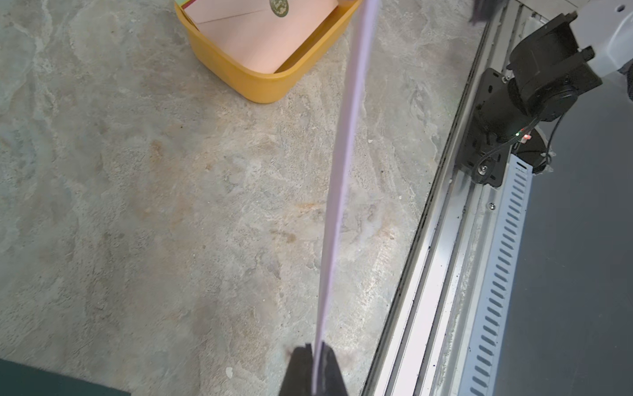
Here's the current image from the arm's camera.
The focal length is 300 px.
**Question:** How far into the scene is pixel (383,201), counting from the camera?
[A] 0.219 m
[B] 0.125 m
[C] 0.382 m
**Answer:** C

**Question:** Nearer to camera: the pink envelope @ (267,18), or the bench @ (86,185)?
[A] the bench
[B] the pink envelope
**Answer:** A

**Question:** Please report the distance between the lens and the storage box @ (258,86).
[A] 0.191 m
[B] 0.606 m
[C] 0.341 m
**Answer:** C

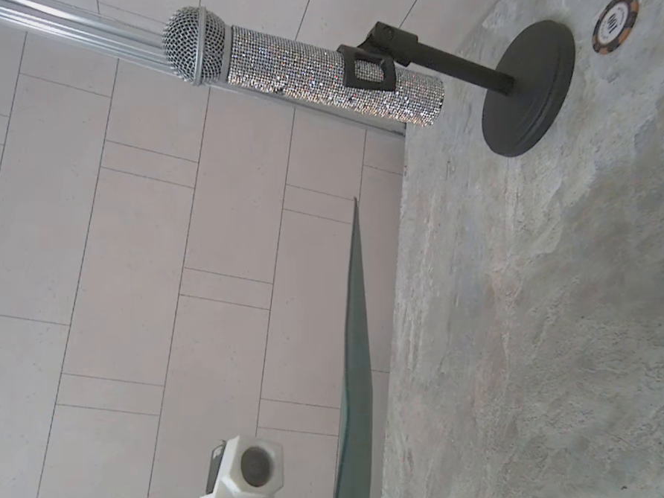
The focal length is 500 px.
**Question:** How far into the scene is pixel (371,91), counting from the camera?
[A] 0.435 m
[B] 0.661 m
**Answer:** A

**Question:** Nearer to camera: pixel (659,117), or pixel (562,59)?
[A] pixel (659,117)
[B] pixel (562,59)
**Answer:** A

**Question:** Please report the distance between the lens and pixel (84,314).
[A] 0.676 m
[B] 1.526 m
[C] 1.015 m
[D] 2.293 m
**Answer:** A

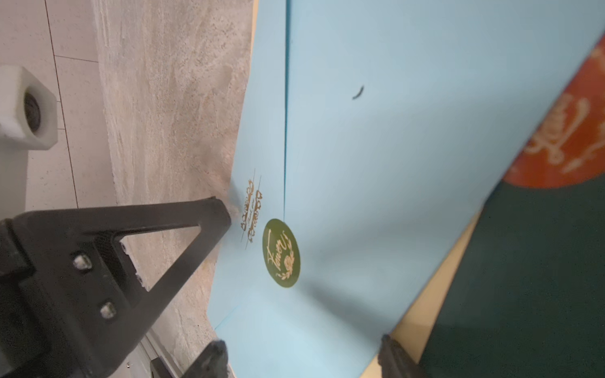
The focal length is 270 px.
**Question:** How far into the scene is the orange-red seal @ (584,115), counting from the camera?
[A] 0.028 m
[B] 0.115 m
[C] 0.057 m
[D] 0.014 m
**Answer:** C

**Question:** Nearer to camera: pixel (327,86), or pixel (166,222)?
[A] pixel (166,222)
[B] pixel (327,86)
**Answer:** B

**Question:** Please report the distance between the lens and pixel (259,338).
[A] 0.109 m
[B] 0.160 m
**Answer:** B

